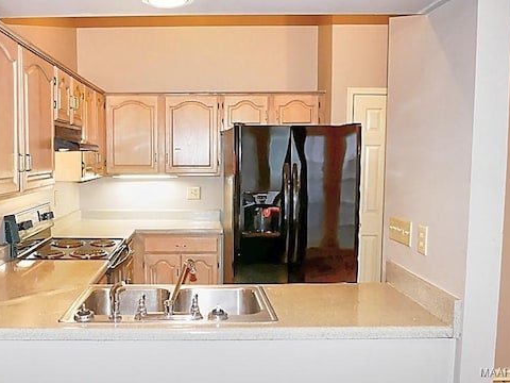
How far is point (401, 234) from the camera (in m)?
2.23
